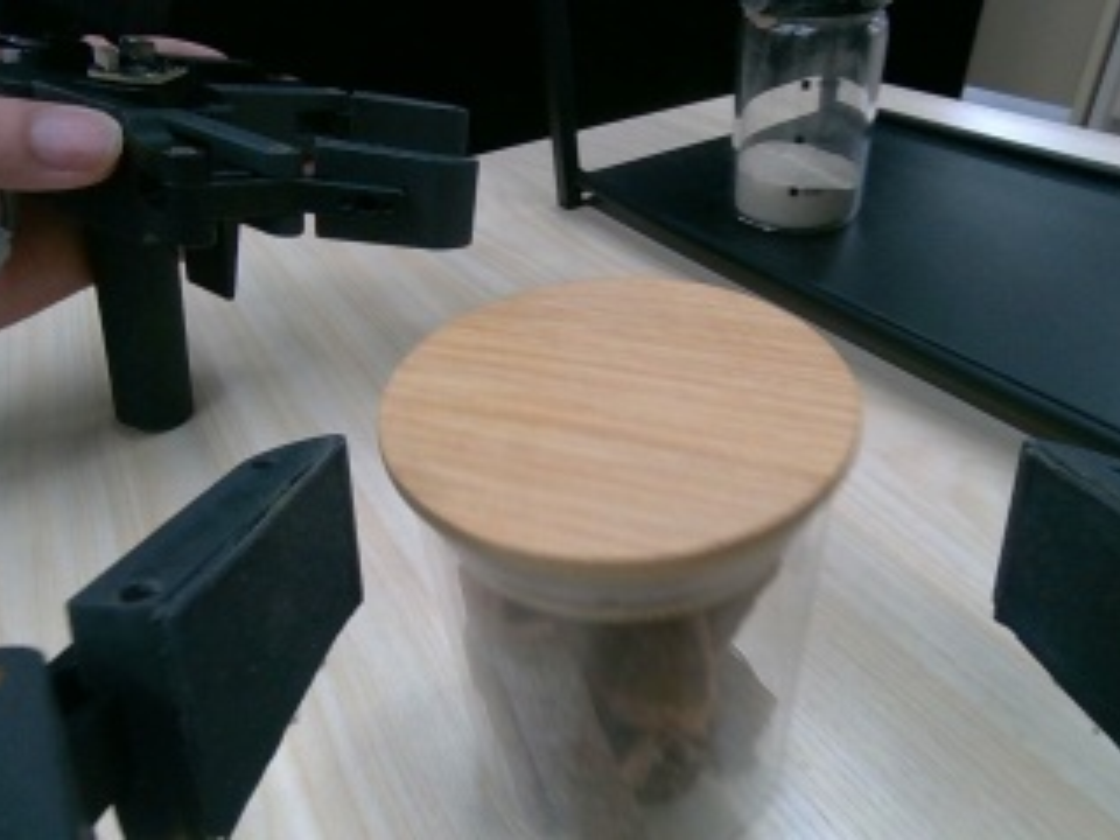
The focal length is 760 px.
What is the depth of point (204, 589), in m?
0.06
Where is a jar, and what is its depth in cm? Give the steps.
Position in the image: (813, 43)
Edges: (736, 115), (873, 115)
Size in the image = 873 - 736 = 137 px
True size ≈ 5.5 cm
Depth = focal length · true size / size in the image = 760 · 5.5 / 137 = 30.5 cm
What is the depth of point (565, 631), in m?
0.10
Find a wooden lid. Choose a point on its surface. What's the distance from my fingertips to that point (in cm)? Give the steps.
Where the fingertips would meet: at (664, 465), depth ≈ 11.2 cm
Wooden lid: at (617, 418), depth ≈ 10.2 cm
Forward = object depth - fingertip depth = 10.2 - 11.2 = -1.0 cm
Right of the fingertips ≈ -0.7 cm
Down from the fingertips ≈ -0.7 cm
Straight-line distance = √(forward² + right² + down²) = √((-1.0)² + (-0.7)² + (-0.7)²) = 1.4 cm
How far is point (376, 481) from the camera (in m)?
0.23
